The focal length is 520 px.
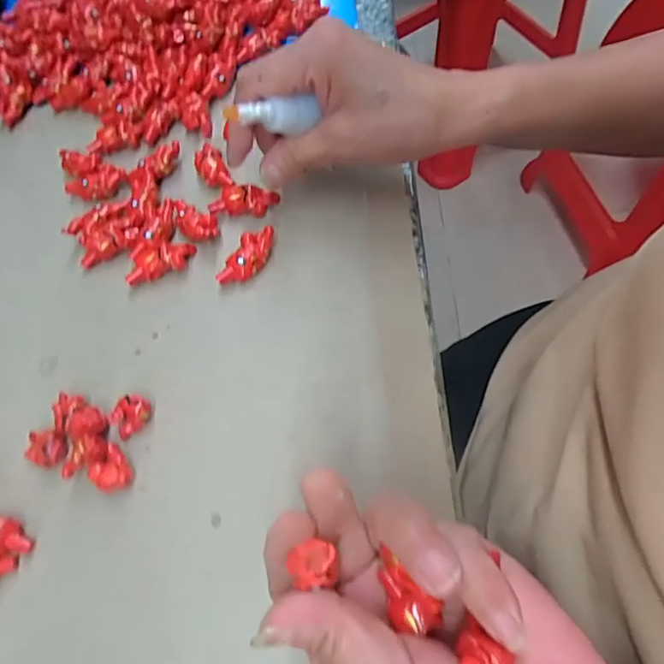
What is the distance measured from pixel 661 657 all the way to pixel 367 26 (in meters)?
0.427

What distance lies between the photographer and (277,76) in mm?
257

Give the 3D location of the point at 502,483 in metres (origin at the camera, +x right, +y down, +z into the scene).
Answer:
(0.097, 0.085, 0.293)

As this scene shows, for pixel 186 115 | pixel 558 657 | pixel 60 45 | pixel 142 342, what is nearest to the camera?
pixel 558 657

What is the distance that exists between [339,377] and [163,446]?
0.099 meters

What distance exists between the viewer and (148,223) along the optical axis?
31.5cm

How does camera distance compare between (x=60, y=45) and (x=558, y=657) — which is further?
(x=60, y=45)

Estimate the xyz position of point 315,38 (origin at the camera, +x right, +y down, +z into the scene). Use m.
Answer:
(-0.008, -0.141, 0.248)

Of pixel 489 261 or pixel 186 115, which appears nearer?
pixel 186 115

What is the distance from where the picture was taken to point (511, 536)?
0.267m

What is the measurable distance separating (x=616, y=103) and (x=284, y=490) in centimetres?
28.2

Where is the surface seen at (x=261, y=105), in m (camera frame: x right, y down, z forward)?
(-0.036, -0.114, 0.260)

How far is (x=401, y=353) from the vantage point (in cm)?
28.7

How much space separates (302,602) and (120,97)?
345 millimetres

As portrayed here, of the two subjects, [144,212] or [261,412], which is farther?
[144,212]

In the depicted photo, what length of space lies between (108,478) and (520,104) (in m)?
0.285

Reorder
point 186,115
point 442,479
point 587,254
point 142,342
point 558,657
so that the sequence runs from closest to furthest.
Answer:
point 558,657 < point 442,479 < point 142,342 < point 186,115 < point 587,254

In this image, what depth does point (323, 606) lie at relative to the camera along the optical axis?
0.170m

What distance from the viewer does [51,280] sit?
324mm

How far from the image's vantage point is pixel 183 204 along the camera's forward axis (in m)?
0.319

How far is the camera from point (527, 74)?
0.918ft

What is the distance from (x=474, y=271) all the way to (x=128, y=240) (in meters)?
0.867

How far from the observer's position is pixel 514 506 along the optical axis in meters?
0.272
